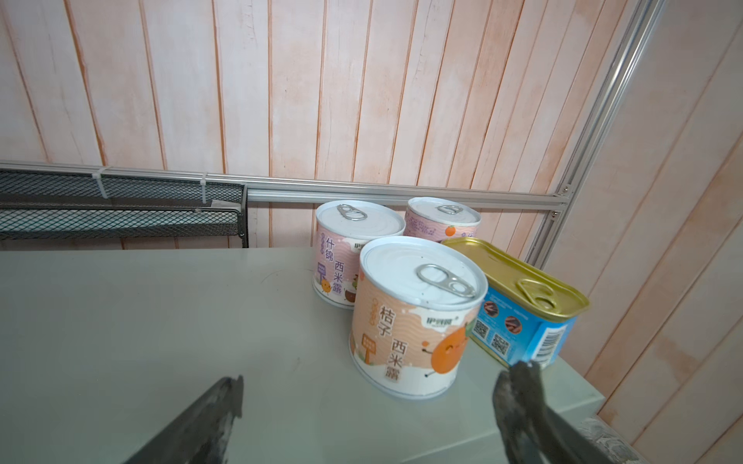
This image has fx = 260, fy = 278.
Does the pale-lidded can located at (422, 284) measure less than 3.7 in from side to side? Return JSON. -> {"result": true}
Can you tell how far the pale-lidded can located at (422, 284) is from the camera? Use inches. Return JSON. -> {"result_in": 6}
